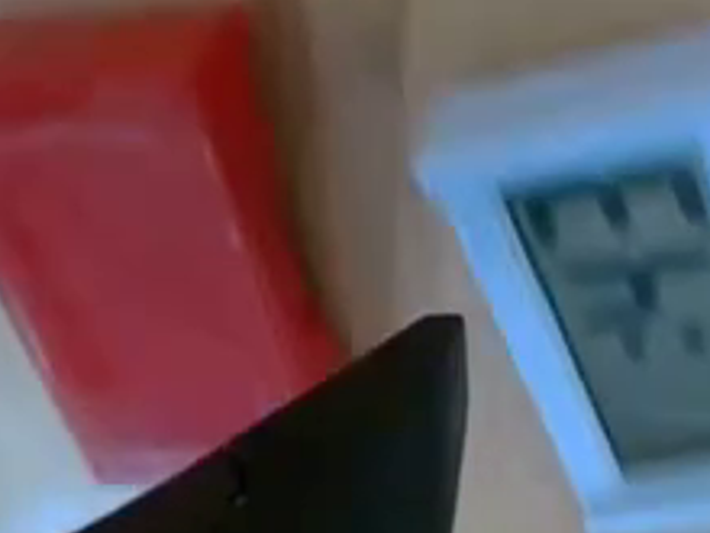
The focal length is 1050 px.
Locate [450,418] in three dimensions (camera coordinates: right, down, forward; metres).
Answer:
(0.009, 0.014, 0.098)

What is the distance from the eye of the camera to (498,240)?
11.8cm

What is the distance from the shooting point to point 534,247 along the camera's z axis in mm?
117

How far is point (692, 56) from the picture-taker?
108mm

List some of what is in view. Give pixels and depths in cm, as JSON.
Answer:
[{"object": "red block", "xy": [111, 237], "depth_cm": 12.4}, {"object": "dark label", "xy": [643, 318], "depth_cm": 11.9}]

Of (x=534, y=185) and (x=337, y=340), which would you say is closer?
(x=534, y=185)

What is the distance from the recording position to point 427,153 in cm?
11.7

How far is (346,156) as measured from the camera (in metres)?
0.132

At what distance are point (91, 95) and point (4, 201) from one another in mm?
18

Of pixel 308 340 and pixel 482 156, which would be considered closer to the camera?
pixel 482 156

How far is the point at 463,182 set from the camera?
0.375 feet

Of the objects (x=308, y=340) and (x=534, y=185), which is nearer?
(x=534, y=185)

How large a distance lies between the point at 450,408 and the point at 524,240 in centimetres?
2.7

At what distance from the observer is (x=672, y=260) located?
11.3 centimetres

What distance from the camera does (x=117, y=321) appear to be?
0.132 metres

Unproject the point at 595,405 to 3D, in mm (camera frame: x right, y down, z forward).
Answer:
(30, 17, 129)

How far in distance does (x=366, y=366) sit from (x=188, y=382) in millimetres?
46

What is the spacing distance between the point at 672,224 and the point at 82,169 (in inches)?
2.48
